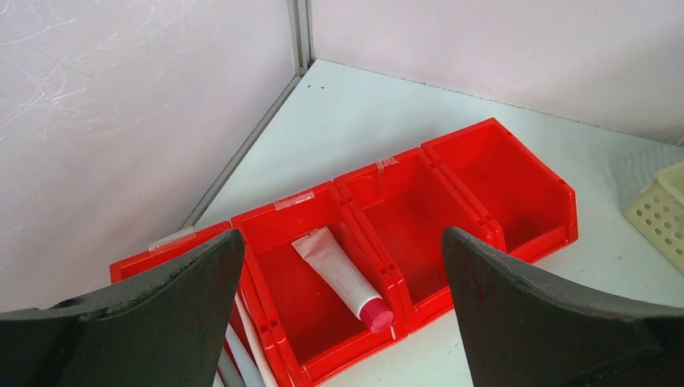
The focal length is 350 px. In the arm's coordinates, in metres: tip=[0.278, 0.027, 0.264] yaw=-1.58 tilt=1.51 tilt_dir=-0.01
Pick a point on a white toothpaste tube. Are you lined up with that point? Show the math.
White toothpaste tube: at (317, 246)
Going straight down, the gripper lands at: (342, 353)
Error right in the image ≈ -0.030 m
Error up in the image ≈ 0.124 m
Image right, in the arm's axes = (cos(yaw), sin(yaw)) = (cos(-1.58), sin(-1.58)) = (-0.009, -1.000)
Image up, in the arm's axes = (-sin(yaw), cos(yaw)) = (1.000, -0.009)
Move = error right × image right + error up × image up = -0.030 × (-0.009, -1.000) + 0.124 × (1.000, -0.009) = (0.124, 0.029) m
Target = tip + move = (0.278, 0.027) + (0.124, 0.029) = (0.402, 0.056) m
Distance to move = √(0.124² + 0.029²) = 0.127 m
Lined up (within 0.02 m)? 0.127 ≥ 0.02, so no
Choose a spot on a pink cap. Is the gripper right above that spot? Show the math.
Pink cap: at (376, 314)
Going straight down, the gripper lands at: (342, 353)
Error right in the image ≈ 0.032 m
Error up in the image ≈ 0.028 m
Image right, in the arm's axes = (cos(yaw), sin(yaw)) = (cos(-1.58), sin(-1.58)) = (-0.009, -1.000)
Image up, in the arm's axes = (-sin(yaw), cos(yaw)) = (1.000, -0.009)
Move = error right × image right + error up × image up = 0.032 × (-0.009, -1.000) + 0.028 × (1.000, -0.009) = (0.028, -0.032) m
Target = tip + move = (0.278, 0.027) + (0.028, -0.032) = (0.306, -0.005) m
Distance to move = √(0.028² + (-0.032)²) = 0.043 m
Lined up (within 0.02 m)? 0.043 ≥ 0.02, so no
